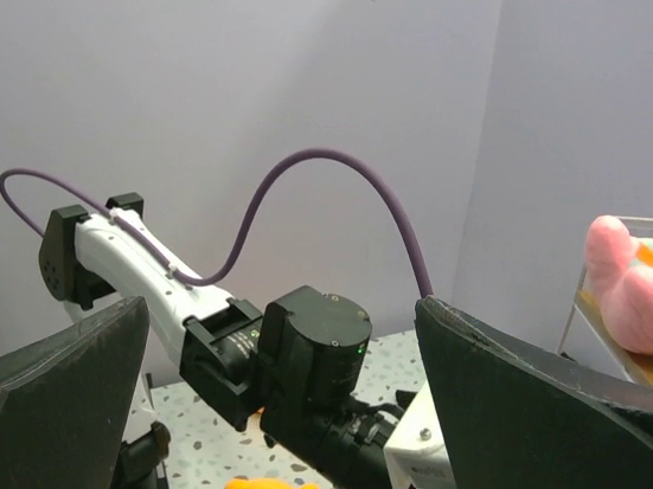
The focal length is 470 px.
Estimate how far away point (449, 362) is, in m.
0.118
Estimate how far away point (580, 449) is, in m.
0.066
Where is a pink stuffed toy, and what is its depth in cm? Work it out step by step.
Location: (618, 258)
Opposite edges: (618, 219), (618, 342)
Span in the image = 342 − 219 = 123 px
True span ≈ 8.4 cm
Distance = focal length × true span ÷ span in the image = 470 × 8.4 ÷ 123 = 32.1 cm
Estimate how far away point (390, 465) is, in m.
0.256
